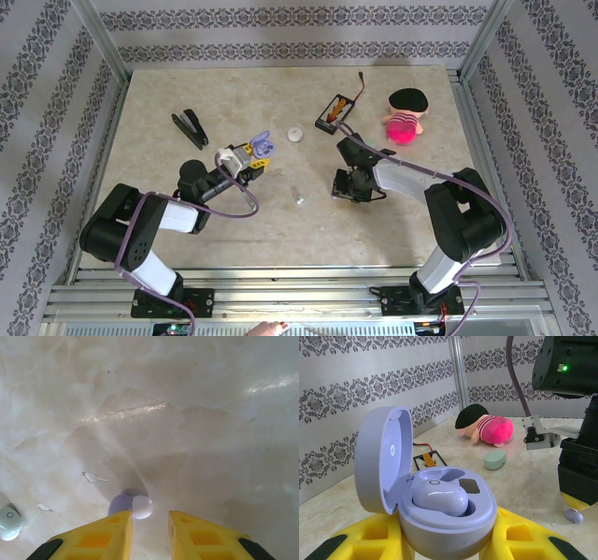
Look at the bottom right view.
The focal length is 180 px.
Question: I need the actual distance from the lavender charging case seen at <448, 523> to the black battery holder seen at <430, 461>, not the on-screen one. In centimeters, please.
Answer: 38.3 cm

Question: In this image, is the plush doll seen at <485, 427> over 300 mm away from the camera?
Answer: Yes

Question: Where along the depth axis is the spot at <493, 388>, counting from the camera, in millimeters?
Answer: 769 mm

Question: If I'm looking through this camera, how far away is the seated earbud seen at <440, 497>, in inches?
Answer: 2.7 in

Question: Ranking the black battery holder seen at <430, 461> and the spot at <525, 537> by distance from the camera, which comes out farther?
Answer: The black battery holder seen at <430, 461>

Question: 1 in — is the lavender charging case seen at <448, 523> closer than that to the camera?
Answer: No

